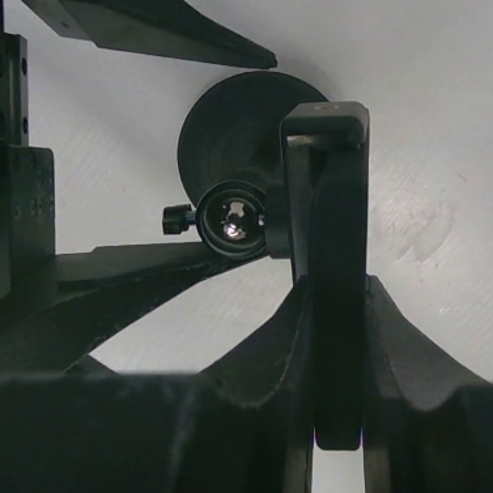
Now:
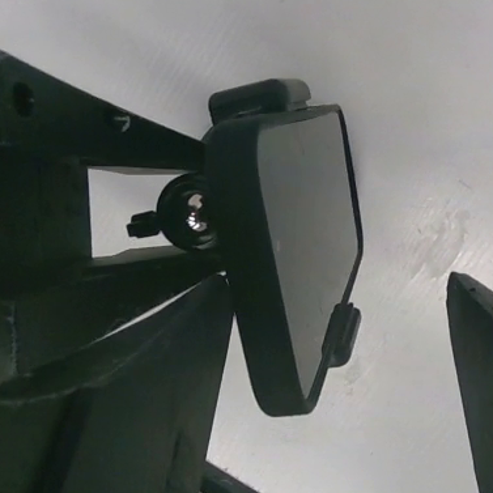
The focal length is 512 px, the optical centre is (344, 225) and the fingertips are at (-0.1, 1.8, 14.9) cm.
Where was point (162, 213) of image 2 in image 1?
[202, 216]
